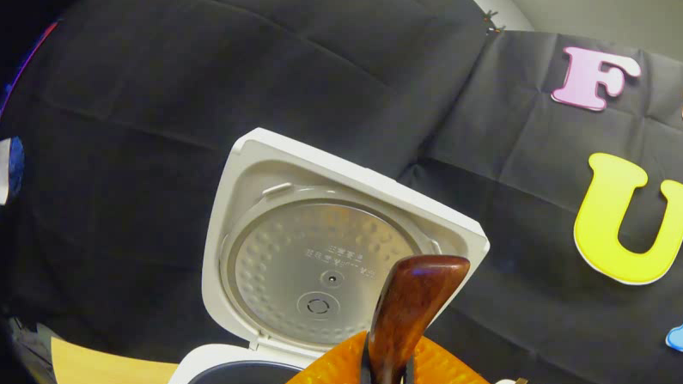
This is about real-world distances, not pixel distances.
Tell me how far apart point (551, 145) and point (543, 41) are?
559mm

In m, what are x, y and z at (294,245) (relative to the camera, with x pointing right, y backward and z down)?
(-0.042, -0.238, 0.052)

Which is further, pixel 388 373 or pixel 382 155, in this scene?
pixel 382 155

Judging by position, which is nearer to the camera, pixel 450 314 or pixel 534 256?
pixel 534 256

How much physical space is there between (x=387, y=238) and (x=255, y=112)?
73.1 cm

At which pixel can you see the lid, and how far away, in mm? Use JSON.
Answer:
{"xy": [314, 263], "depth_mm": 245}

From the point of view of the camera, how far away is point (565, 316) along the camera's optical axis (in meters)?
0.43

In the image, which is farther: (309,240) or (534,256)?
(534,256)

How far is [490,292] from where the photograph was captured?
0.59m

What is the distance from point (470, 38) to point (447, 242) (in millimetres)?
1159

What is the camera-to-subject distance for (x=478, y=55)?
912 mm

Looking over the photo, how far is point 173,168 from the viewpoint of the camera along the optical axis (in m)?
0.75

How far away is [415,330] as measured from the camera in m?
0.09

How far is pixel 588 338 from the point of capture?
353 mm

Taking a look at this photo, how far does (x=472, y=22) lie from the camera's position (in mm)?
919

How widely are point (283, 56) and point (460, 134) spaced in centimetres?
63.1

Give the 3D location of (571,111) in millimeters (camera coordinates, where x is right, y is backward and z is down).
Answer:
(654, -577, -296)

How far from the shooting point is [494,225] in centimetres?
64.7
